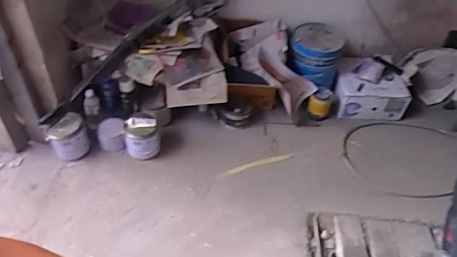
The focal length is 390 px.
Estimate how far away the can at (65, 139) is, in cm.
169.4
